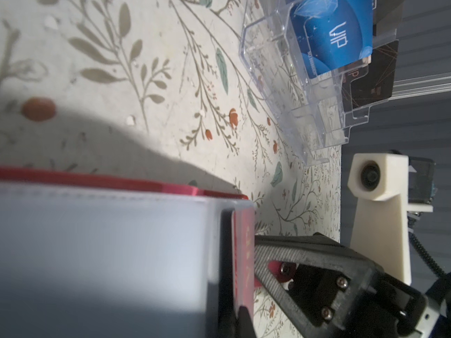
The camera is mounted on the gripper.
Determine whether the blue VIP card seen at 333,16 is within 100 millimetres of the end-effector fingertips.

no

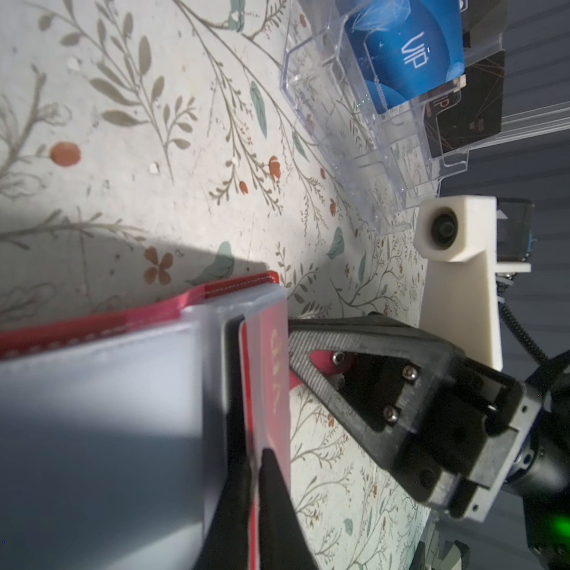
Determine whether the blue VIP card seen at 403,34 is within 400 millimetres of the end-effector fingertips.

yes

